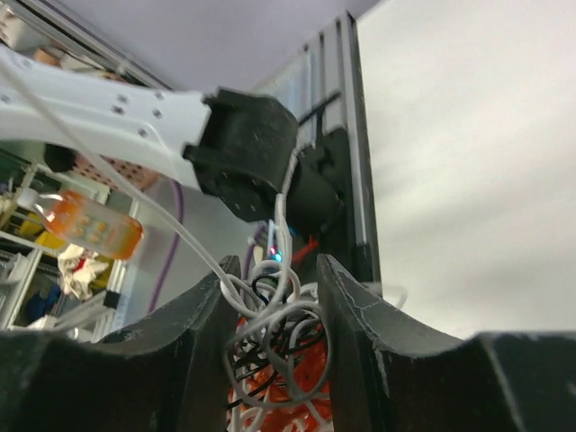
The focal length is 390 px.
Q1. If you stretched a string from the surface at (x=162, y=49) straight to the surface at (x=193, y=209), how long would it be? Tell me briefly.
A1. Roughly 0.252 meters.

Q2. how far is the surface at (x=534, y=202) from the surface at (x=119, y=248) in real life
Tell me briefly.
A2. I get 0.628 meters.

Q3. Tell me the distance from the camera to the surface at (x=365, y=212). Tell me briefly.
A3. Depth: 0.351 meters.

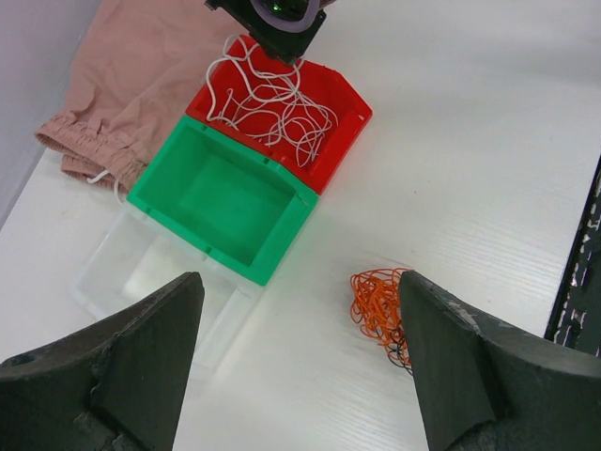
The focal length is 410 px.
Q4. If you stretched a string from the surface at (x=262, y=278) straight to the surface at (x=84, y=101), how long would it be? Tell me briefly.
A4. Roughly 0.373 meters.

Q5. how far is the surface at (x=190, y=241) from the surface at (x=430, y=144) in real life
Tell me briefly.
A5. I get 0.299 meters.

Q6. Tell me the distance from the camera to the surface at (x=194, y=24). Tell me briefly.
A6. Depth: 0.585 meters.

